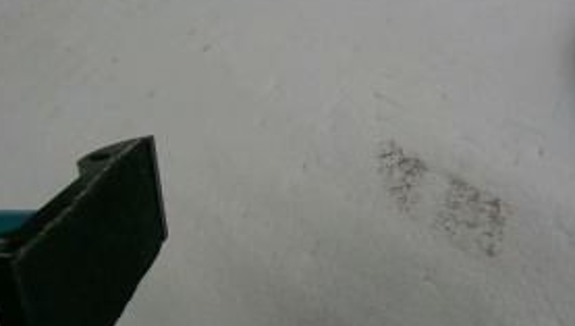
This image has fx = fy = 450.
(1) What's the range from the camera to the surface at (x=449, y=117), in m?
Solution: Depth: 0.172m.
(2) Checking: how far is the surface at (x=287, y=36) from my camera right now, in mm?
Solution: It's roughly 208mm from the lens.
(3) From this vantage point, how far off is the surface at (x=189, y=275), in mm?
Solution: Roughly 161mm.
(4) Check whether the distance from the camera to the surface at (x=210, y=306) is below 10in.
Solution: Yes.
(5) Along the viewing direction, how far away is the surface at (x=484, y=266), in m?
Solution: Somewhere near 0.143m.
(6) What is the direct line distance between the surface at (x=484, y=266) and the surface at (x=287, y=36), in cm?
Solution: Around 13.0cm, point to point.
